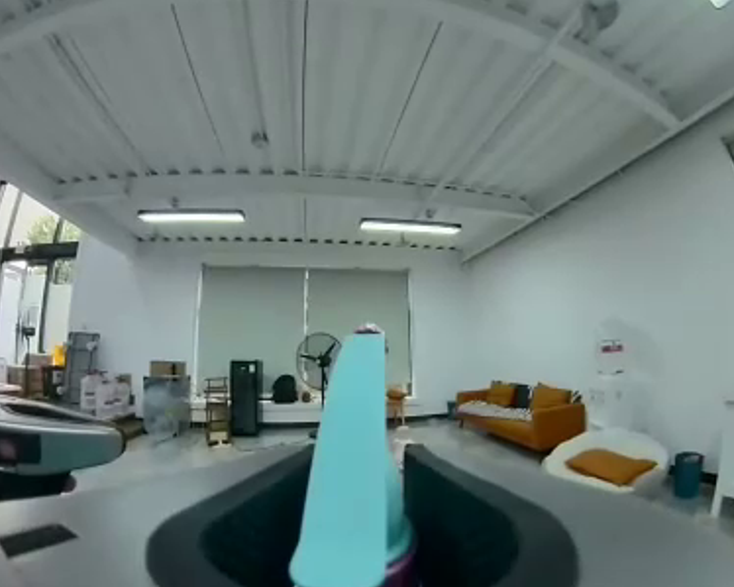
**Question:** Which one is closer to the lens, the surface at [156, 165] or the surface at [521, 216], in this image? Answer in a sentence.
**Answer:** Of the surface at [156, 165] and the surface at [521, 216], the shallower in depth is the surface at [156, 165].

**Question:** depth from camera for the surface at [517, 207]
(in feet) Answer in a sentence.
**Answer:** Along the camera's viewing axis, the surface at [517, 207] is 10.3 feet out.

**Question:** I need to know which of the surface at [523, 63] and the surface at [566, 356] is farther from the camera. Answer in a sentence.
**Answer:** Measured from the camera, the farther of the surface at [523, 63] and the surface at [566, 356] is the surface at [566, 356].

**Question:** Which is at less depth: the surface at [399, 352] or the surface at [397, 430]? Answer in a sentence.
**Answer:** The nearer to the camera, of the surface at [399, 352] and the surface at [397, 430], is the surface at [397, 430].

